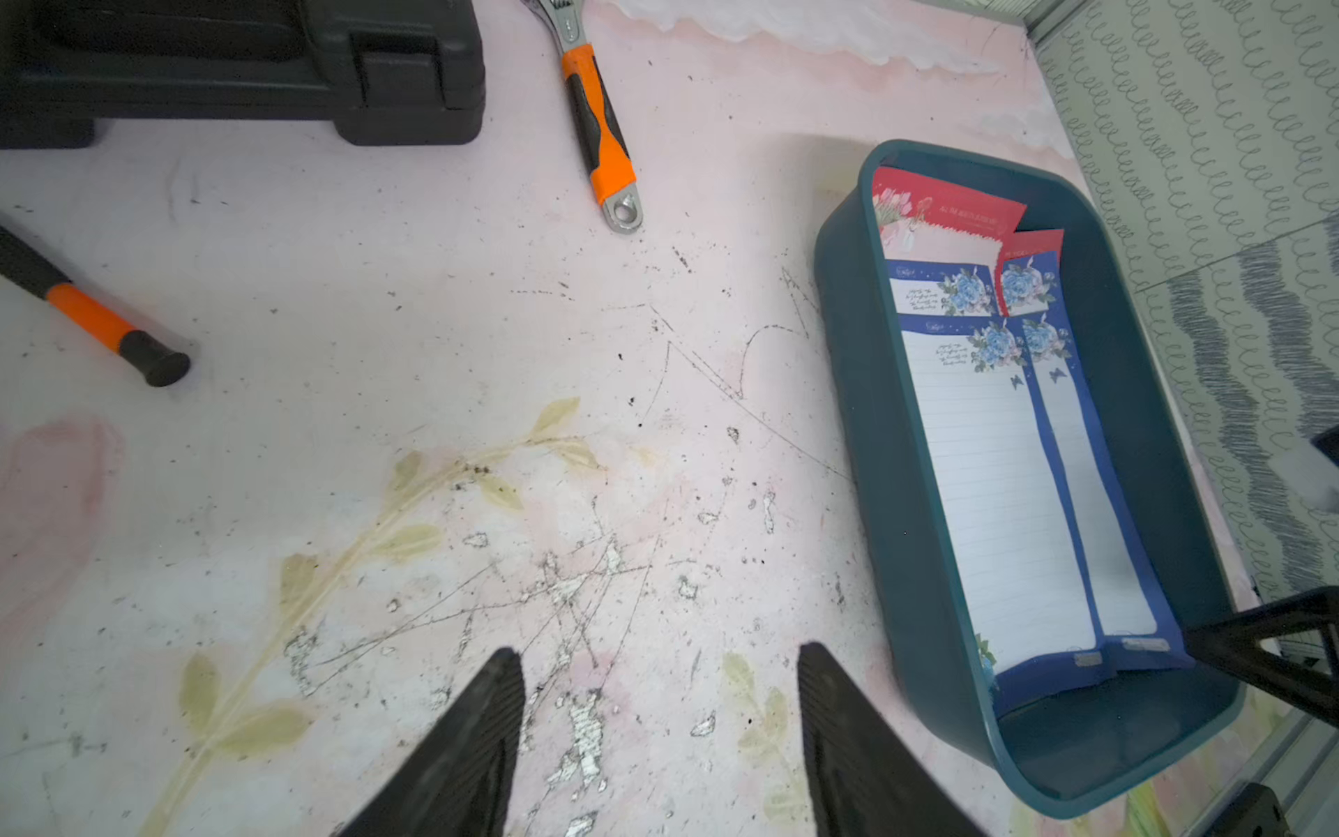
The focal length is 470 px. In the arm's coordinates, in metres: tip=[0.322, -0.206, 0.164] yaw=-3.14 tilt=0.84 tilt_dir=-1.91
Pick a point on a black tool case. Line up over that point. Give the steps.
Black tool case: pixel (374, 65)
Spot straight below the gripper: (554, 613)
Offset right in the picture ≈ -0.100 m
Offset up in the picture ≈ 0.212 m
Picture right, in the arm's axes = (cos(yaw), sin(yaw)) = (cos(-3.14), sin(-3.14)) = (-1.000, -0.002)
Picture up, in the arm's axes = (-sin(yaw), cos(yaw)) = (0.002, -1.000)
Move = offset right * picture right + offset up * picture up = -0.100 * (-1.000, -0.002) + 0.212 * (0.002, -1.000) = (0.100, -0.212) m
New position = tip + move = (0.322, -0.206) + (0.100, -0.212) = (0.422, -0.418) m
Length of the move = sqrt(0.100^2 + (-0.212)^2) = 0.234 m
Lined up before the move (within 0.02 m)? 0.234 >= 0.02, so no
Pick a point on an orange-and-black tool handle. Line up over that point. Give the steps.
Orange-and-black tool handle: pixel (141, 344)
Spot straight below the gripper: (554, 613)
Offset right in the picture ≈ -0.170 m
Offset up in the picture ≈ 0.098 m
Picture right, in the arm's axes = (cos(yaw), sin(yaw)) = (cos(-3.14), sin(-3.14)) = (-1.000, -0.002)
Picture up, in the arm's axes = (-sin(yaw), cos(yaw)) = (0.002, -1.000)
Move = offset right * picture right + offset up * picture up = -0.170 * (-1.000, -0.002) + 0.098 * (0.002, -1.000) = (0.170, -0.098) m
New position = tip + move = (0.322, -0.206) + (0.170, -0.098) = (0.492, -0.304) m
Length of the move = sqrt(0.170^2 + (-0.098)^2) = 0.196 m
Lined up before the move (within 0.02 m)? 0.196 >= 0.02, so no
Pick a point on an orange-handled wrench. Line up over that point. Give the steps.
Orange-handled wrench: pixel (607, 158)
Spot straight below the gripper: (554, 613)
Offset right in the picture ≈ 0.011 m
Offset up in the picture ≈ 0.238 m
Picture right, in the arm's axes = (cos(yaw), sin(yaw)) = (cos(-3.14), sin(-3.14)) = (-1.000, -0.002)
Picture up, in the arm's axes = (-sin(yaw), cos(yaw)) = (0.002, -1.000)
Move = offset right * picture right + offset up * picture up = 0.011 * (-1.000, -0.002) + 0.238 * (0.002, -1.000) = (-0.011, -0.238) m
New position = tip + move = (0.322, -0.206) + (-0.011, -0.238) = (0.311, -0.444) m
Length of the move = sqrt((-0.011)^2 + (-0.238)^2) = 0.238 m
Lined up before the move (within 0.02 m)? 0.238 >= 0.02, so no
